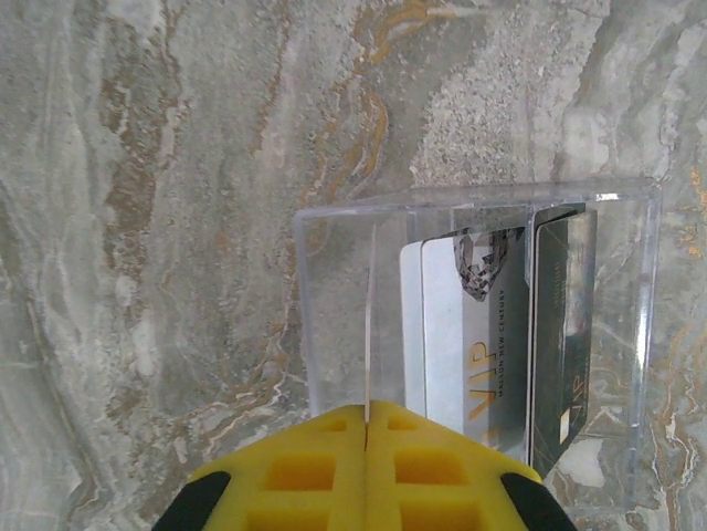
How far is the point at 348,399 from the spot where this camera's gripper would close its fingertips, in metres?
0.118

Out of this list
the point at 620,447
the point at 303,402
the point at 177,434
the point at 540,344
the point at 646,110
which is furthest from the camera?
the point at 177,434

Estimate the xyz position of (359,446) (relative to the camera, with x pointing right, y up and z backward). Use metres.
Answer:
(0.000, -0.029, -0.071)

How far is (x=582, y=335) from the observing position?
0.162 metres

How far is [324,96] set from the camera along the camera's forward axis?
0.180m

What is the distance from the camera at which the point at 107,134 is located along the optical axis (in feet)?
0.687

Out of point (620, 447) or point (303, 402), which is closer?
point (620, 447)

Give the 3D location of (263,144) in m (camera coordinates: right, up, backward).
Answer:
(-0.042, 0.054, -0.191)

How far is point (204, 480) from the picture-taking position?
6.1 centimetres

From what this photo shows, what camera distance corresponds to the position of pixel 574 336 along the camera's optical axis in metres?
0.154

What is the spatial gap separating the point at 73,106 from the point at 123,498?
0.225m

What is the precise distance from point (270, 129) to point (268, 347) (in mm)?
102

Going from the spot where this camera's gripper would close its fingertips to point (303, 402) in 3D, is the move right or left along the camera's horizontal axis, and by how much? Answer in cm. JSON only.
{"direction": "left", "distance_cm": 2.9}

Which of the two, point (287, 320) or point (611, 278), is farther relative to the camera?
point (287, 320)

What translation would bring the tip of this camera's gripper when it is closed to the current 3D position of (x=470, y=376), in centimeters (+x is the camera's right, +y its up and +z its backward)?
(3.5, -0.1, -4.8)

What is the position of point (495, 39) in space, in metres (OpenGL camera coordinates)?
(0.051, 0.084, -0.160)

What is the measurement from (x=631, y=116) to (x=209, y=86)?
0.559 feet

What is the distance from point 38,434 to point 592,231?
328mm

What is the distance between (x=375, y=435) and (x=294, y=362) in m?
0.140

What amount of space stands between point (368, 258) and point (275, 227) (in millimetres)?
45

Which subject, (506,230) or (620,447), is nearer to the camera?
(506,230)

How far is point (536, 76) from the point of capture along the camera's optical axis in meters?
0.159

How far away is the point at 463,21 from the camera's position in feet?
0.528

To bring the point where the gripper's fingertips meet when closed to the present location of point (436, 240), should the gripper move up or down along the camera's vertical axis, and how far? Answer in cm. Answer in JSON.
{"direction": "up", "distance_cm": 4.2}

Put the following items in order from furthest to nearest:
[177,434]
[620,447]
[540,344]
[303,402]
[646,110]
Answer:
[177,434], [303,402], [620,447], [646,110], [540,344]

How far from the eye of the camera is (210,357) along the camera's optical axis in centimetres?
22.2

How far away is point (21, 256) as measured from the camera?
240mm
